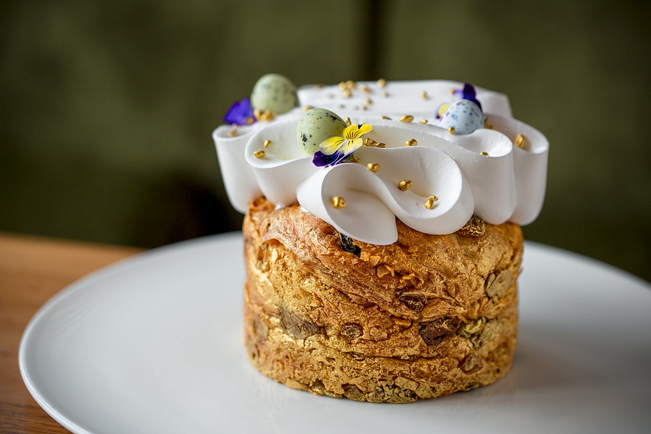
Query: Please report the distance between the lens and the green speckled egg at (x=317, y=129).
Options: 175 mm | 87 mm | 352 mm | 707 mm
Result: 352 mm
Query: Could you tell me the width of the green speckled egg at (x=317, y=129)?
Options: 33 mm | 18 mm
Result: 18 mm
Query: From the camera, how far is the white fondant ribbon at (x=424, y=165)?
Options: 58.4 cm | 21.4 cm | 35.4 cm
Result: 35.4 cm
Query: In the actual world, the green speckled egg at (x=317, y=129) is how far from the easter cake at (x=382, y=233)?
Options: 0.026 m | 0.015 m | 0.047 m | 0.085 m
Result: 0.047 m
